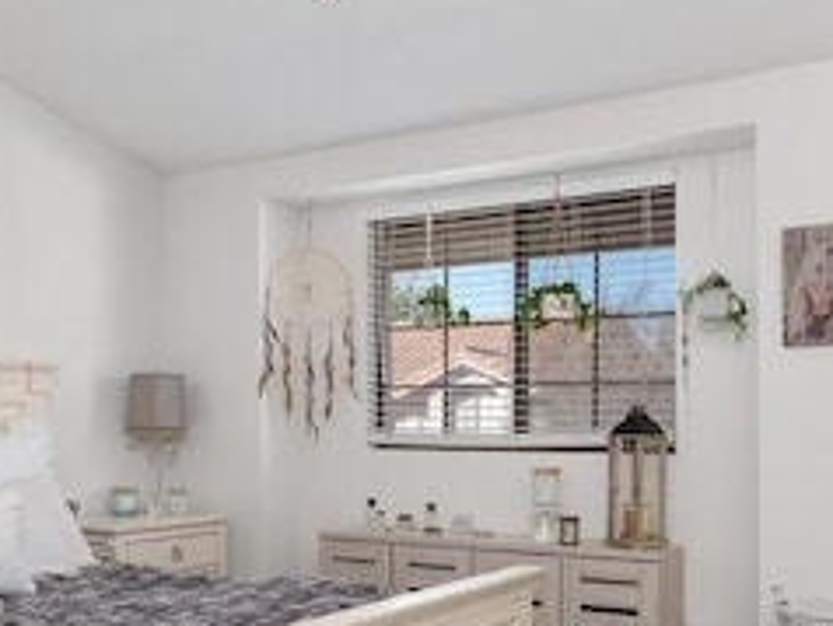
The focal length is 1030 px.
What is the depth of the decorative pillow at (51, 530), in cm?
347.5
